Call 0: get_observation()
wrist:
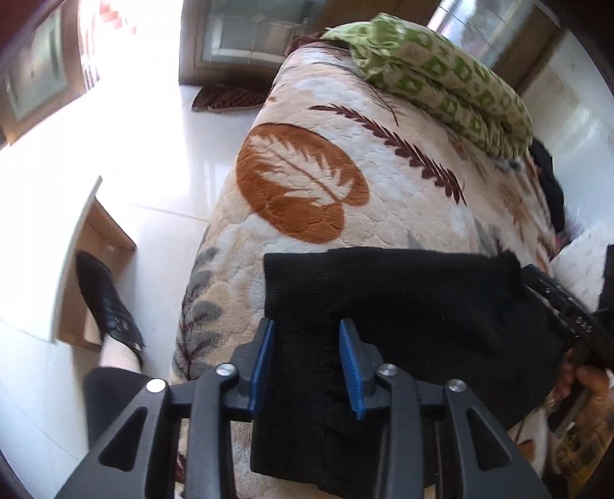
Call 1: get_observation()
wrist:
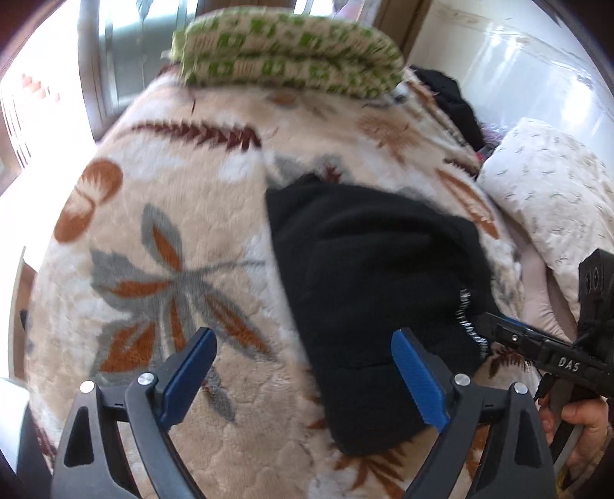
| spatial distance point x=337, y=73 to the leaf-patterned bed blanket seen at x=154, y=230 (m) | 0.455 |
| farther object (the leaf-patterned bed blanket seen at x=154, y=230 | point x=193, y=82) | point x=193, y=82 |
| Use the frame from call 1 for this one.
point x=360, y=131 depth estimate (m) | 0.323 |
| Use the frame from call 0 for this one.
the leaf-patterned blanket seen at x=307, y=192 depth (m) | 0.181 |
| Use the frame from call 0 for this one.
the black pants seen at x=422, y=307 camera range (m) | 0.134 |
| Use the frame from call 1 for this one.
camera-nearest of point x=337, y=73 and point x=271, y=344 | point x=271, y=344 |
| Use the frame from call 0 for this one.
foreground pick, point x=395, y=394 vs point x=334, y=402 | point x=395, y=394 |
